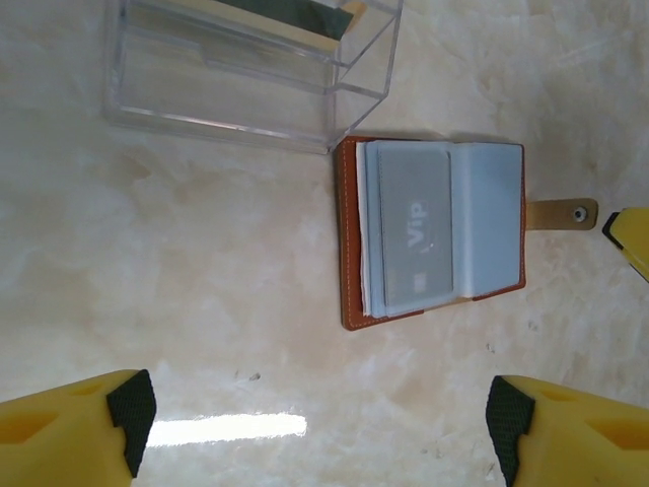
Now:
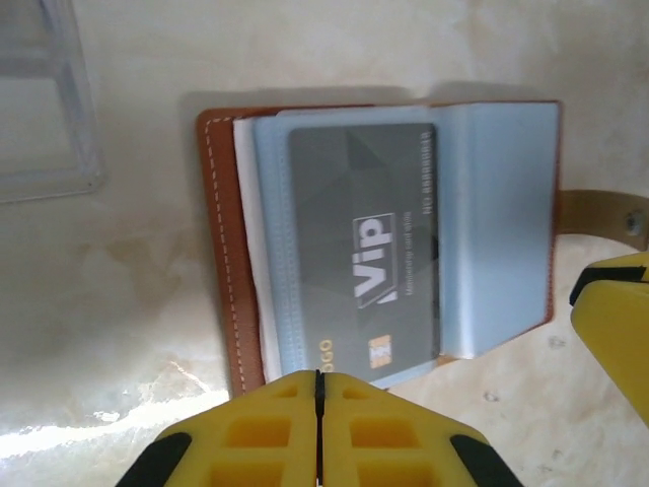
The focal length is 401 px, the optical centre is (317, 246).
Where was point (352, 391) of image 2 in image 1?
on the gripper
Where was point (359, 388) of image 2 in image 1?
on the gripper
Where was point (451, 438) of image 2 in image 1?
on the gripper
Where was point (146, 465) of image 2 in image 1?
on the gripper
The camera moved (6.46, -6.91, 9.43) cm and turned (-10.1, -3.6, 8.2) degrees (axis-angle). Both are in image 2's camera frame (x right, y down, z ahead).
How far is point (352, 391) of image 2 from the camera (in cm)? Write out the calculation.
Match in image 1: it moves with the camera, so can't triangulate
Estimated depth ~ 8.1 cm
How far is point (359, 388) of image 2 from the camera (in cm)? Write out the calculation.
Match in image 1: it moves with the camera, so can't triangulate
Estimated depth ~ 8.1 cm
